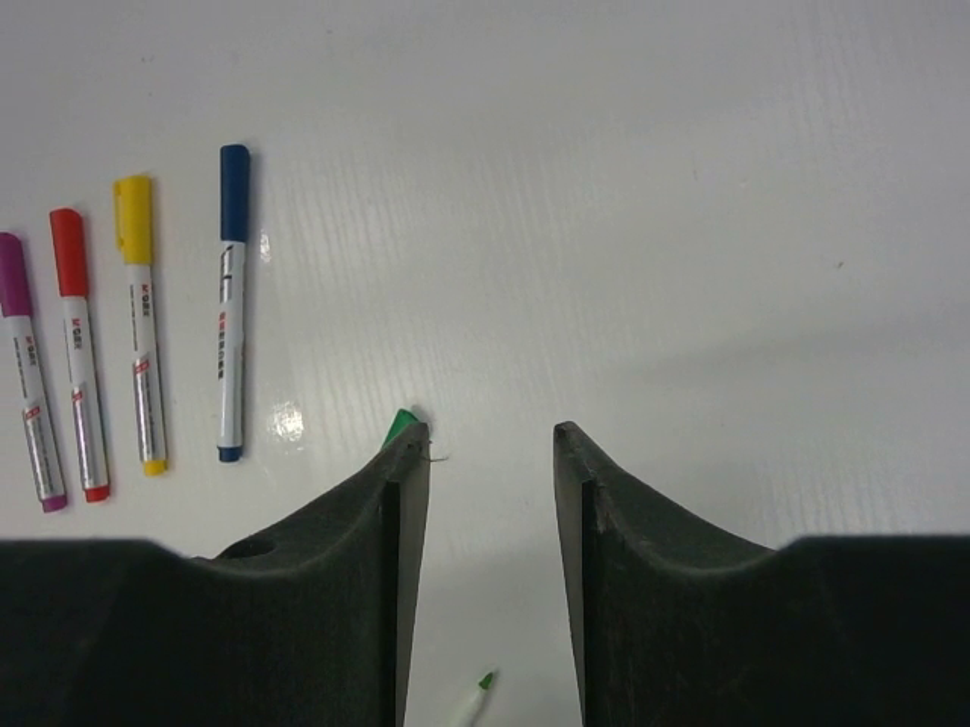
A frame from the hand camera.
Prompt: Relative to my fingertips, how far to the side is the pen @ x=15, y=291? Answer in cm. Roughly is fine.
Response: 24 centimeters to the left

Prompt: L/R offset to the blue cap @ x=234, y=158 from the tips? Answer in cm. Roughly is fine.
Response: 11 centimeters to the left

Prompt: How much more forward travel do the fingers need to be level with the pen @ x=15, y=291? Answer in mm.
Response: ~134 millimeters

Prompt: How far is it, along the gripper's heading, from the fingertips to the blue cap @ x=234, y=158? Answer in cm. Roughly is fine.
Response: ~15 centimeters

